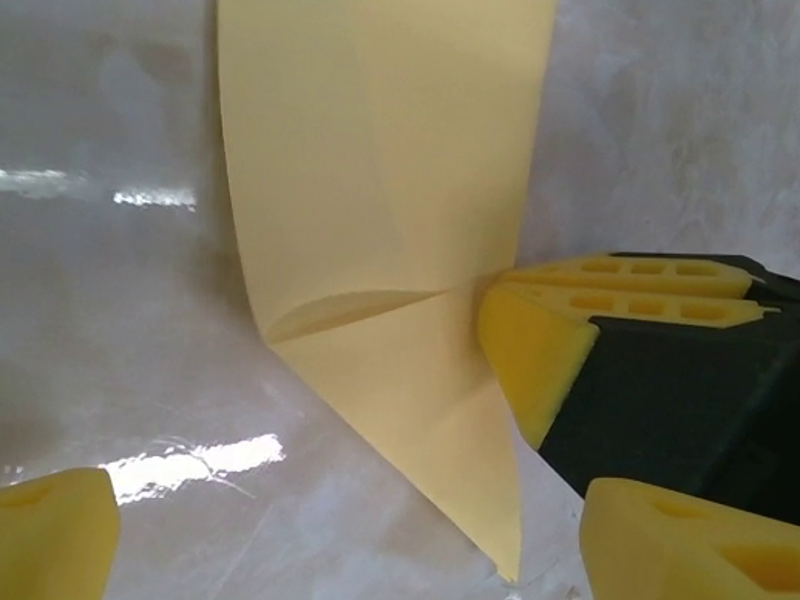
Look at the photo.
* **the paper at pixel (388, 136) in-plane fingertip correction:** 0.008 metres to the right, 0.040 metres up
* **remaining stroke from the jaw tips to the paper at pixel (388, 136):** 0.071 metres
